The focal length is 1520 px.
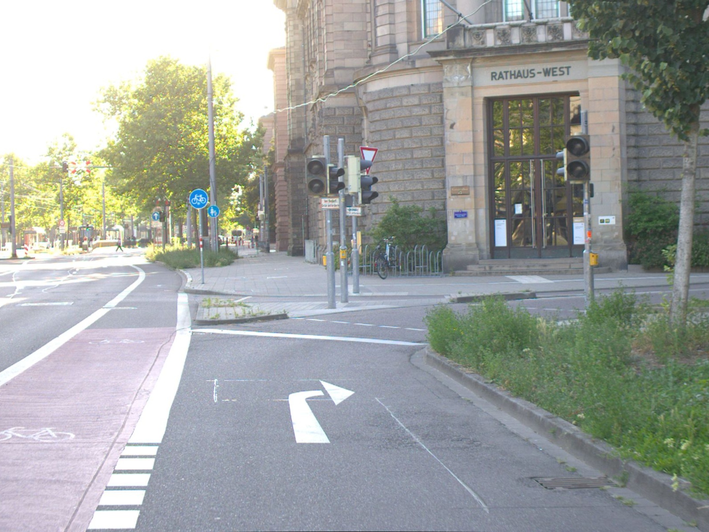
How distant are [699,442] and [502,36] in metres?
38.3

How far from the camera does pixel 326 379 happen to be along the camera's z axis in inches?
670

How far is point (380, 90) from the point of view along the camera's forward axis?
52.1m

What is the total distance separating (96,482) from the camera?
966cm

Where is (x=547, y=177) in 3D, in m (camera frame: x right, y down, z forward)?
(5.99, -2.74, 47.23)

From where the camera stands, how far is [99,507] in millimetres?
8780

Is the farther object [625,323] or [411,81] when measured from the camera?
[411,81]

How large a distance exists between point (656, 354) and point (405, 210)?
31701 millimetres

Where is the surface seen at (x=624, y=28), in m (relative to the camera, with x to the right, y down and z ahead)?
(2.95, -2.57, 16.59)

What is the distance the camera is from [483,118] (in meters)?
47.3

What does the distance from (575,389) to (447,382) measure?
4.11 meters

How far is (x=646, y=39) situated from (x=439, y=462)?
290 inches

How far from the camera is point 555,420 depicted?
12.0 meters

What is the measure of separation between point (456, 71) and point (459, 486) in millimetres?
40233

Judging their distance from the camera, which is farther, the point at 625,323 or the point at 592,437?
the point at 625,323

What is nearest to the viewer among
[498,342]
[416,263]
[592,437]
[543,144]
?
[592,437]

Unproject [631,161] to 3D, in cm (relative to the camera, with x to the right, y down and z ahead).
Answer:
(828, -311, 4550)

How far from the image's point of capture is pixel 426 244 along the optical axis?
4880 cm

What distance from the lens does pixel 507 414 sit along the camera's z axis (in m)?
13.6

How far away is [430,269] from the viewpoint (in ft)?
160

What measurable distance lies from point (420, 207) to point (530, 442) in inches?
1426

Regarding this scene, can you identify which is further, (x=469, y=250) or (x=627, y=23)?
(x=469, y=250)

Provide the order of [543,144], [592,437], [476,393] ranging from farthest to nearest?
[543,144]
[476,393]
[592,437]
